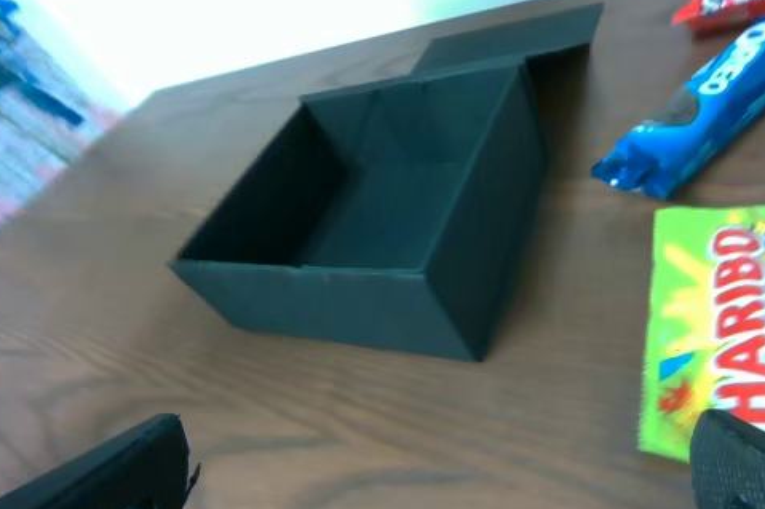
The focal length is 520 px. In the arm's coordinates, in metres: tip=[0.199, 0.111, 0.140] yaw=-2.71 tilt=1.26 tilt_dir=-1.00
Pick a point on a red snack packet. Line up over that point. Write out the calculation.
Red snack packet: pixel (729, 2)
Where the gripper would land: below the image
Error right in the image ~ 0.186 m
Error up in the image ~ 0.365 m
Image right, in the arm's axes = (cos(yaw), sin(yaw)) = (cos(-2.71), sin(-2.71)) = (-0.908, -0.418)
Image up, in the arm's axes = (-sin(yaw), cos(yaw)) = (0.418, -0.908)
Move = error right * image right + error up * image up = 0.186 * (-0.908, -0.418) + 0.365 * (0.418, -0.908) = (-0.016, -0.409) m
Target = tip + move = (0.199, 0.111) + (-0.016, -0.409) = (0.183, -0.298) m
Distance to move = sqrt((-0.016)**2 + (-0.409)**2) = 0.409 m
Lined up already (within 0.02 m)? 0.409 >= 0.02, so no
